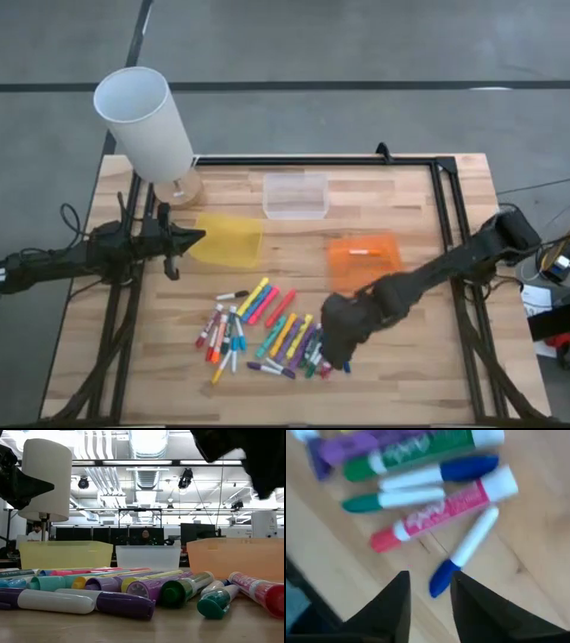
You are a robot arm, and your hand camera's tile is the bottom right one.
Input: Would you say the blue cap located at 444,577 is left or right of the gripper? Tell me briefly.
Output: Right.
Input: Advance the TCP 0.1 meters along its approach direction: would it remain short of the blue cap located at 444,577? Write 1 for yes and 0 for no.
Output: 0
